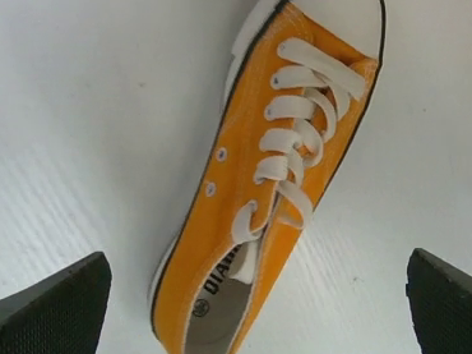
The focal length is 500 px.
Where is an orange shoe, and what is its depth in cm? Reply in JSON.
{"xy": [308, 49], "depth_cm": 25.4}
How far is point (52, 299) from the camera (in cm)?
11.0
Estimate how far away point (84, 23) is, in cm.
27.3
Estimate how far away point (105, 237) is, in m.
0.298
